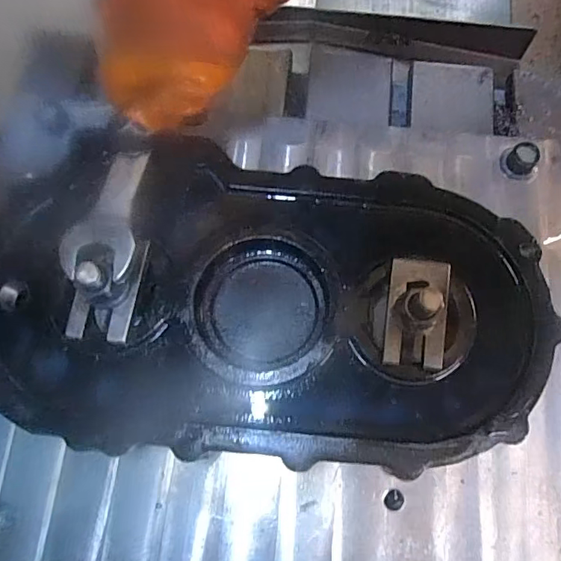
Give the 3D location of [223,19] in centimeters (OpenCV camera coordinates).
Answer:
(-3.3, -15.5, 29.4)

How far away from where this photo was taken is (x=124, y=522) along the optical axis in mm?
342

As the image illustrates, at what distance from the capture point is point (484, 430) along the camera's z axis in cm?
29.8

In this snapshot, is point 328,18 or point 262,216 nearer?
point 262,216

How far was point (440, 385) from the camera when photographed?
1.024 ft

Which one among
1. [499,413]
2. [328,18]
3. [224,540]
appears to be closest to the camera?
[499,413]

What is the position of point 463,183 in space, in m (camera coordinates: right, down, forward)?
(0.157, -0.083, 0.400)

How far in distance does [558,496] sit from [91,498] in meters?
0.34

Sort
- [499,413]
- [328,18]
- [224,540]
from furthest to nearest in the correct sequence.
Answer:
1. [328,18]
2. [224,540]
3. [499,413]

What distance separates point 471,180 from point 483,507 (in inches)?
10.27

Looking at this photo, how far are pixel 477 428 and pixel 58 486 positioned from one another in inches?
12.11

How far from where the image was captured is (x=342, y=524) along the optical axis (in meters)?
0.33

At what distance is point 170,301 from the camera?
344 mm

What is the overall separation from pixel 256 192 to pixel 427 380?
18.3 cm

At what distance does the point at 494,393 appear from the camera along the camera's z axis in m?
0.31

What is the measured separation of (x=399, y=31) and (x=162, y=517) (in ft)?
1.91

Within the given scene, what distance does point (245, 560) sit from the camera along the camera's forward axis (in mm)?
323

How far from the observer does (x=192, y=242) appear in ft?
1.15

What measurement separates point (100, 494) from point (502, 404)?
29.6cm

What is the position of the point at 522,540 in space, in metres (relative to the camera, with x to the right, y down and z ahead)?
(0.171, 0.184, 0.316)

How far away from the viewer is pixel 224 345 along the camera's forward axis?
0.34m

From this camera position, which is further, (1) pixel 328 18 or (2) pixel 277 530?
(1) pixel 328 18

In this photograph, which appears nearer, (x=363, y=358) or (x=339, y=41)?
(x=363, y=358)
